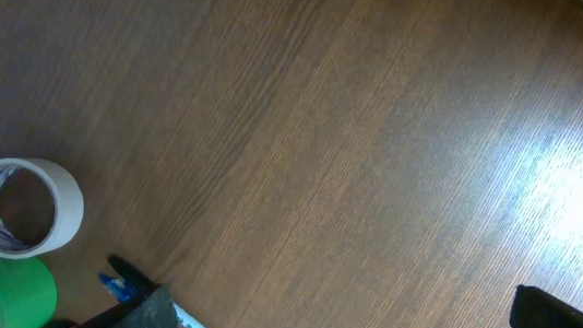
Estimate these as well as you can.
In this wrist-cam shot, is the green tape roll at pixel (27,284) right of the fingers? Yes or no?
No
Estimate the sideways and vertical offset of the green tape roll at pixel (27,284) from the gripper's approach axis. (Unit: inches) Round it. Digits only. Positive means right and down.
-11, 6
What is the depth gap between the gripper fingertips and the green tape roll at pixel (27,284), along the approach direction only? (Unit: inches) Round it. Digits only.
7
